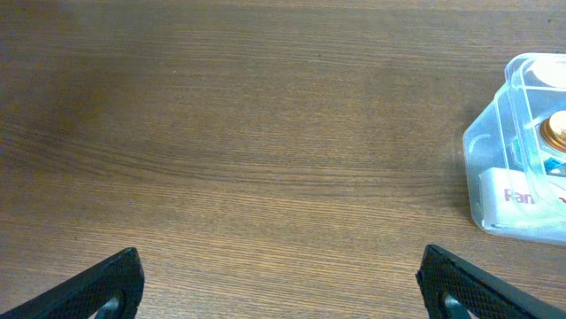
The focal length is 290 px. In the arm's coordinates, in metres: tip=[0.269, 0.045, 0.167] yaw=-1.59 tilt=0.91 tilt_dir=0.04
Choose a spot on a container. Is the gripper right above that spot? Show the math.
Container: at (506, 159)
Spot straight below the gripper: (296, 285)
Gap right in the picture ≈ 0.190 m
Gap up in the picture ≈ 0.103 m
Picture right, in the arm's axes = (cos(yaw), sin(yaw)) = (cos(-1.59), sin(-1.59)) = (-0.019, -1.000)
Picture up, in the arm's axes = (-sin(yaw), cos(yaw)) = (1.000, -0.019)
Move = gap right × picture right + gap up × picture up = 0.190 × (-0.019, -1.000) + 0.103 × (1.000, -0.019) = (0.099, -0.192) m
Goal = tip + move = (0.269, 0.045) + (0.099, -0.192) = (0.368, -0.147) m
Distance to move = √(0.099² + (-0.192)²) = 0.216 m
Lined up (within 0.02 m)? 0.216 ≥ 0.02, so no
